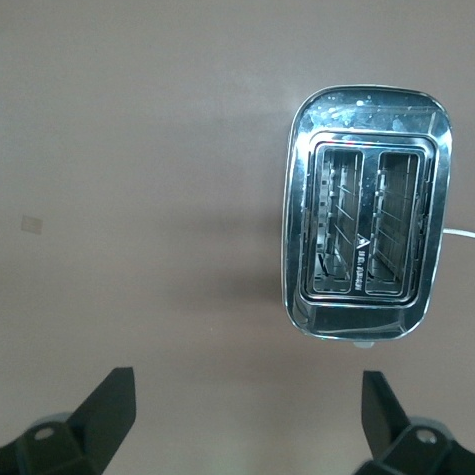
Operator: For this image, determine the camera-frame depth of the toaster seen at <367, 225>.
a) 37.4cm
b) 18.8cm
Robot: a
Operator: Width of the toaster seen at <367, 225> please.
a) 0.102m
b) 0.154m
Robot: b
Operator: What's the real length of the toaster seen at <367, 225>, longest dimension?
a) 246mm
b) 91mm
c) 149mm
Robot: a
